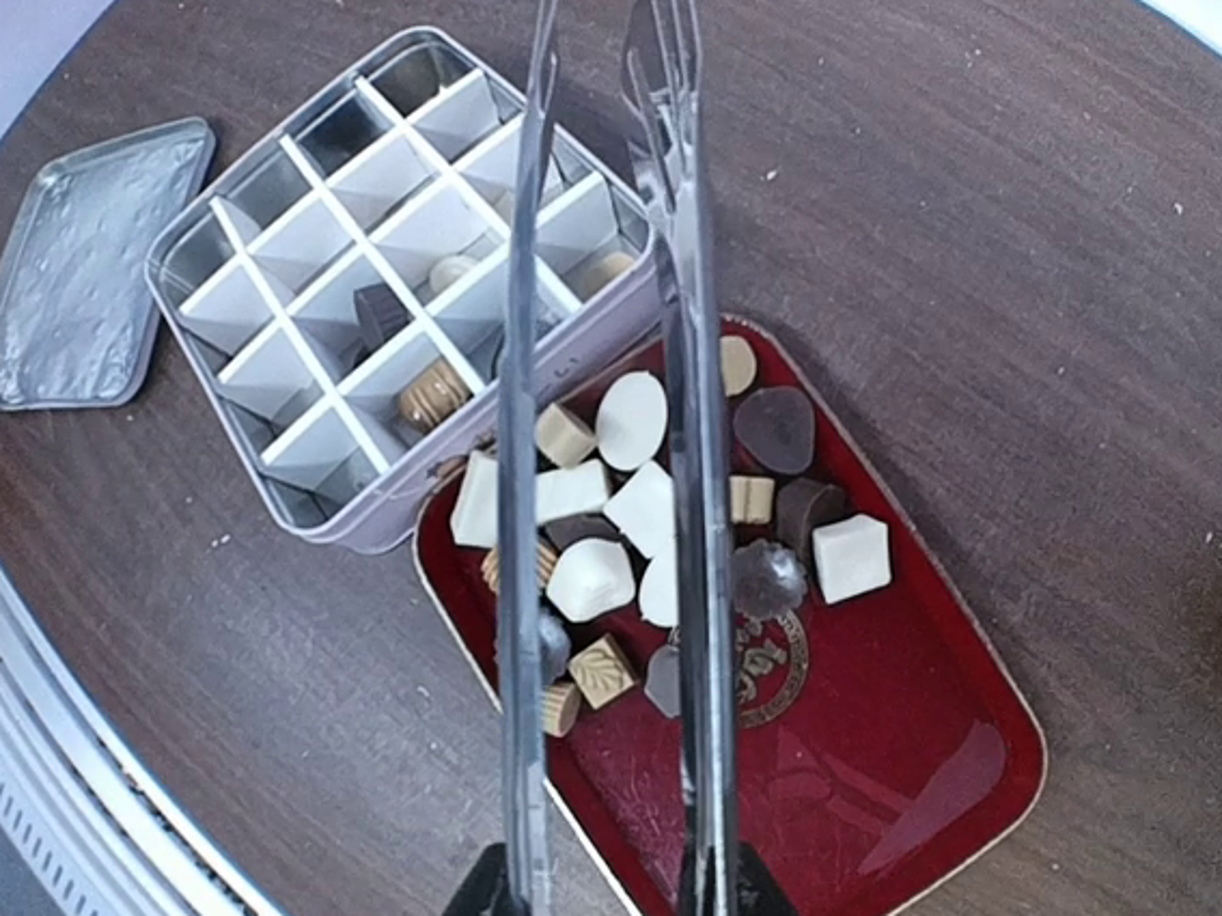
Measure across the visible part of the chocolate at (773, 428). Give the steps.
Physical size ≈ 3.2 cm
Opposite edges: (773, 389), (773, 470)
Apparent size = 470 - 389 = 81 px
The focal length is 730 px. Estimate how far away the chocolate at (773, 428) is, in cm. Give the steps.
Distance = focal length × physical size / apparent size = 730 × 3.2 / 81 = 28.8 cm
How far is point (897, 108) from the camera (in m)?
0.32
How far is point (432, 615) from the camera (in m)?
0.30
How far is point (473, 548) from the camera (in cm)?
29.3
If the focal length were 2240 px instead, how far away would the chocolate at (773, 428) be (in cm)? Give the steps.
Distance = focal length × physical size / apparent size = 2240 × 3.2 / 81 = 88.5 cm
